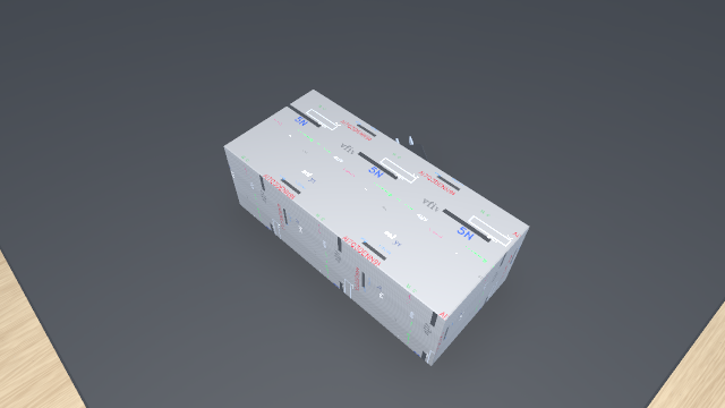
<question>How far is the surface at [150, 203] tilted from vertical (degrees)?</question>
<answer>90</answer>
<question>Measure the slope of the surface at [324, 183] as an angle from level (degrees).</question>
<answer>0</answer>
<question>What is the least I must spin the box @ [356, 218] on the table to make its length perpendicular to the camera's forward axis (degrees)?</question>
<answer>43</answer>
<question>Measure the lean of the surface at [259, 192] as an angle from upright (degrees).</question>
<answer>0</answer>
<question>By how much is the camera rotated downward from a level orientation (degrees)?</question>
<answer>51</answer>
